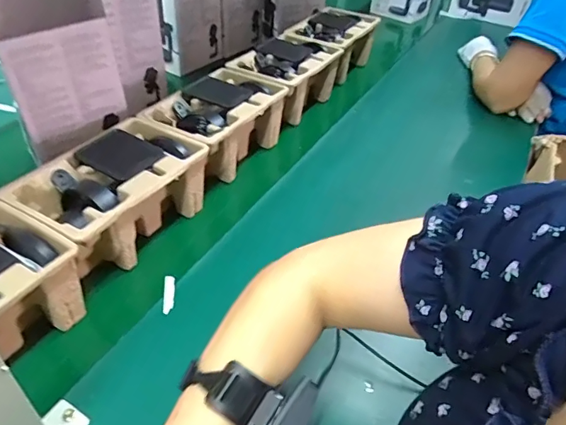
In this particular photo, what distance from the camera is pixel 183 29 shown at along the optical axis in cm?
100.1

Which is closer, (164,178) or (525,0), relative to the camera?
(164,178)

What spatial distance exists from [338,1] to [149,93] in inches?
59.23

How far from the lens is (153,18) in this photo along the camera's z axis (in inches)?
32.56

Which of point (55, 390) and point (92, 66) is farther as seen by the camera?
point (92, 66)

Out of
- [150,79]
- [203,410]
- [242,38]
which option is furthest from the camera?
[242,38]

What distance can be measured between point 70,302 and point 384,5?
4.374 feet

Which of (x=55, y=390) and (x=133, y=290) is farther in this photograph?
(x=133, y=290)

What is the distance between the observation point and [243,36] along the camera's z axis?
1.171 m

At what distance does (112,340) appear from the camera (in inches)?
22.47

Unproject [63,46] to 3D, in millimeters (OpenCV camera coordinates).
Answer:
(-298, -226, 601)

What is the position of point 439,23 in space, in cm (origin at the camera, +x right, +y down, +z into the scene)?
(48.3, -58.4, 138.2)

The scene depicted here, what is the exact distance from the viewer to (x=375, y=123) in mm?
882

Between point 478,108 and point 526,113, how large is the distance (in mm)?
90

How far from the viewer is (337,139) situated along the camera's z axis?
85.6 cm

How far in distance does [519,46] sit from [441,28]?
564 mm

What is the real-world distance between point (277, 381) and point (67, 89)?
20.45 inches

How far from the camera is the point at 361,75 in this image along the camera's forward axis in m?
1.129

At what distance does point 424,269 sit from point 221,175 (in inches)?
19.14

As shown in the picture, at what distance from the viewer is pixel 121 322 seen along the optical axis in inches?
22.92

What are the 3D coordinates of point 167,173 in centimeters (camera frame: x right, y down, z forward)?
(-14.8, -5.1, 57.0)

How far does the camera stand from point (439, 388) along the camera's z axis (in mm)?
299

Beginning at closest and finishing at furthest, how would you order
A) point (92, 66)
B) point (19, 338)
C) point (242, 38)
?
point (19, 338), point (92, 66), point (242, 38)
